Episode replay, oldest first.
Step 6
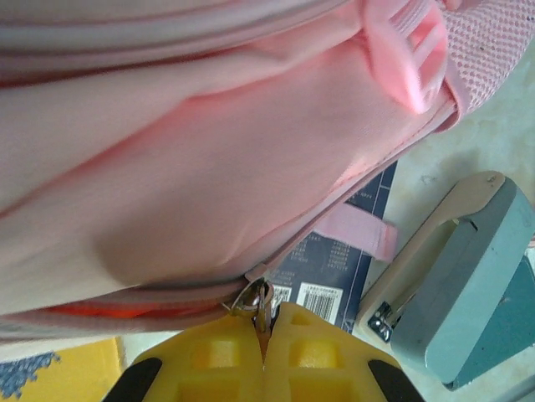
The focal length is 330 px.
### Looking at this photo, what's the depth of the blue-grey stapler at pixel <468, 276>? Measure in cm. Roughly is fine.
roughly 20 centimetres

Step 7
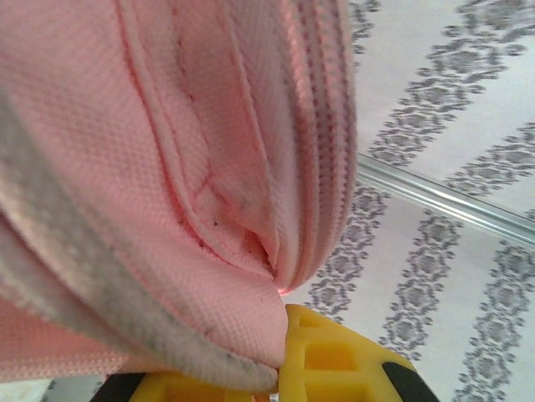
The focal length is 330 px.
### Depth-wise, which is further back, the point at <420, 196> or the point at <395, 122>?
the point at <420, 196>

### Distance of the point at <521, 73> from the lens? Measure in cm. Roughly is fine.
roughly 31 centimetres

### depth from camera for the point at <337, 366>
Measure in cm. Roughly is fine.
roughly 7 centimetres

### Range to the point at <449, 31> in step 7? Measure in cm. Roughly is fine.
roughly 30 centimetres

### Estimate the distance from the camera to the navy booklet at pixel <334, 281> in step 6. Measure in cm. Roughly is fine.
roughly 23 centimetres

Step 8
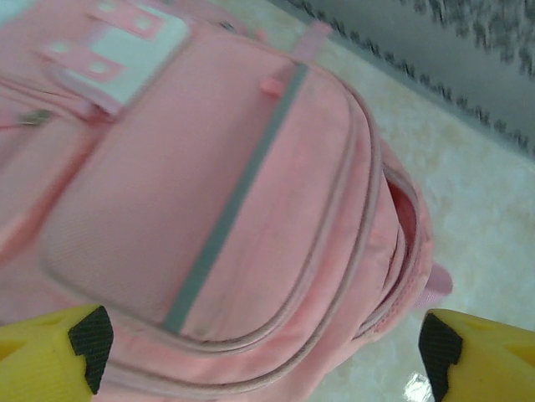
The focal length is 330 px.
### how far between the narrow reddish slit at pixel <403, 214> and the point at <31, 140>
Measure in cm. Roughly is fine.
roughly 27 centimetres

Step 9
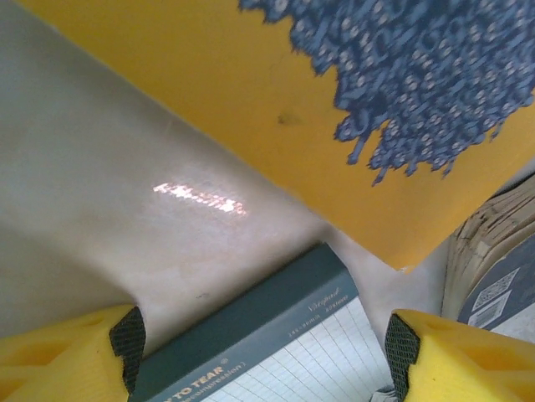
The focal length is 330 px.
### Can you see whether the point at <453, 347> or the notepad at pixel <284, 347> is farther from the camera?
the notepad at pixel <284, 347>

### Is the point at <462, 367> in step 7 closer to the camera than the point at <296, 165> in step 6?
no

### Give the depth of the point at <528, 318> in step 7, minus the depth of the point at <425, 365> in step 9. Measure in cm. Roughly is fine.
46 centimetres

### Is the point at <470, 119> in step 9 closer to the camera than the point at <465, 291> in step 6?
yes

